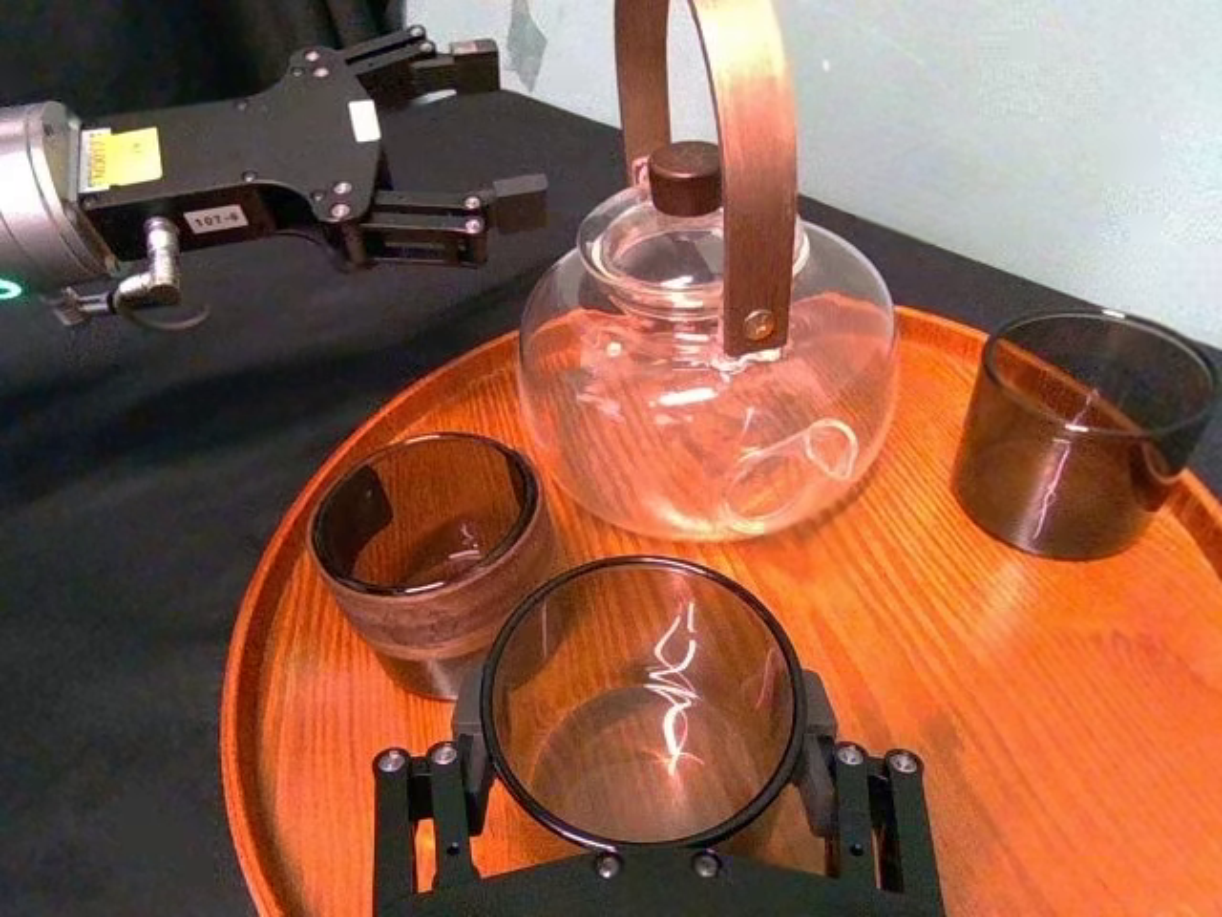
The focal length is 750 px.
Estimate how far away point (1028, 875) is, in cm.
18.5
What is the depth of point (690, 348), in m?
0.232
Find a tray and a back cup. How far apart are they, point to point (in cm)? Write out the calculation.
Tray: at (993, 707), depth ≈ 21.8 cm
Back cup: at (1077, 430), depth ≈ 21.6 cm
Difference in the image plane ≈ 8.4 cm
Depth difference = 21.8 - 21.6 = 0.2 cm
Straight-line distance = √(difference in the image plane² + depth difference²) = √(8.4² + 0.2²) = 8.4 cm
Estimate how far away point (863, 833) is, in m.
0.142
